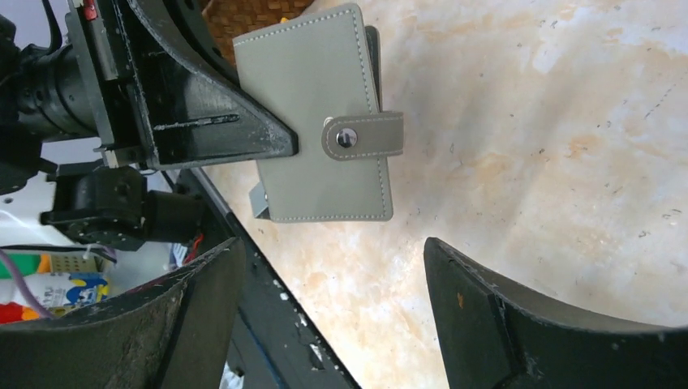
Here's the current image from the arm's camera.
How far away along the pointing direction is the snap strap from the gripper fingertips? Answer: around 46 millimetres
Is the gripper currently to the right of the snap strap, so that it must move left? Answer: no
